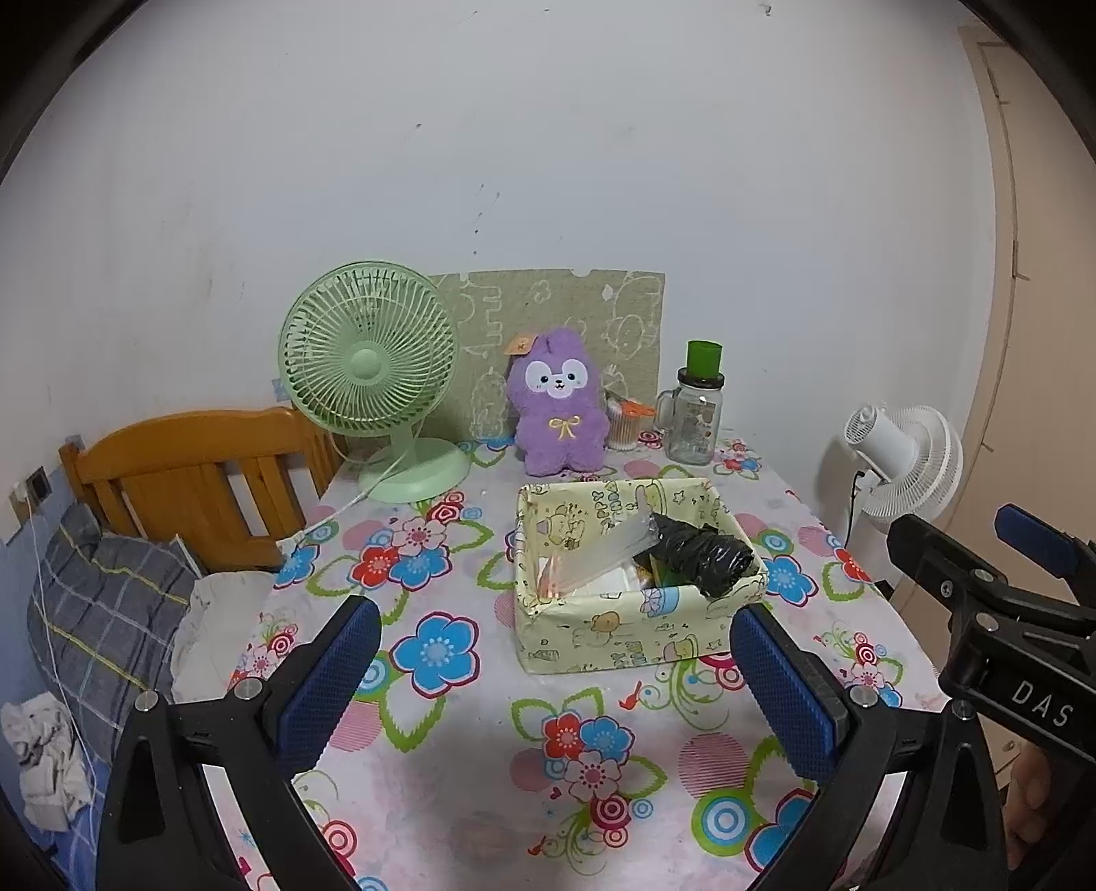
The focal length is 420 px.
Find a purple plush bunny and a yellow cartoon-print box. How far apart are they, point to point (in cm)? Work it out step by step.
Purple plush bunny: pixel (553, 382), depth ≈ 59.6 cm
Yellow cartoon-print box: pixel (625, 629), depth ≈ 29.4 cm
Gap across the image ≈ 25.5 cm
Depth gap = 59.6 - 29.4 = 30.2 cm
Distance = √(gap across the image² + depth gap²) = √(25.5² + 30.2²) = 39.5 cm
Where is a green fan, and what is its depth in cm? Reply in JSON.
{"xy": [367, 345], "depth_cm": 40.5}
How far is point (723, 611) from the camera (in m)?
0.299
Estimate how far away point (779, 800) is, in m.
0.210
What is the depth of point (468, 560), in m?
0.460
